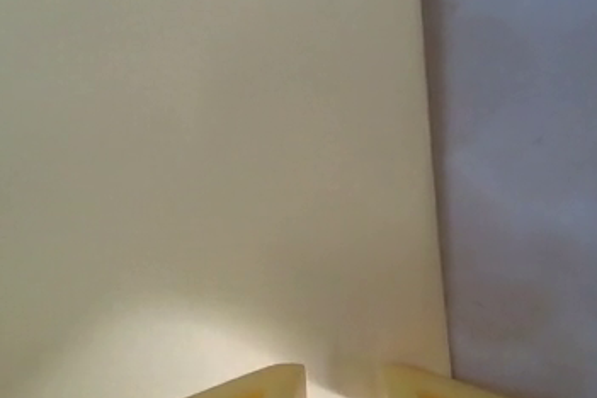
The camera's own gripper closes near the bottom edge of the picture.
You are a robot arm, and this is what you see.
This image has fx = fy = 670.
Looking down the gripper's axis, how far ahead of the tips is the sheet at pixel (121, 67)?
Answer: 1.3 centimetres
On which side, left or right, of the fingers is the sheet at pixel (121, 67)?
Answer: left
